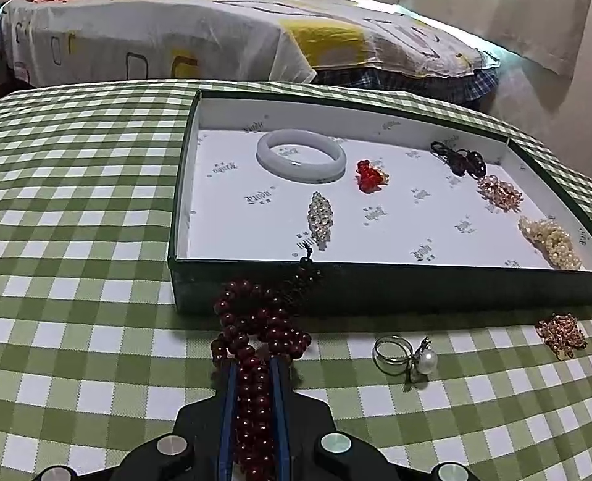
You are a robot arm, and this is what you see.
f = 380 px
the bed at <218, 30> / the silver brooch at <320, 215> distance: 51.6 centimetres
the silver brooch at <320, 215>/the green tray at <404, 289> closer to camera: the green tray
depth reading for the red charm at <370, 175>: 27.2 centimetres
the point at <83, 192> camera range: 22.3 centimetres
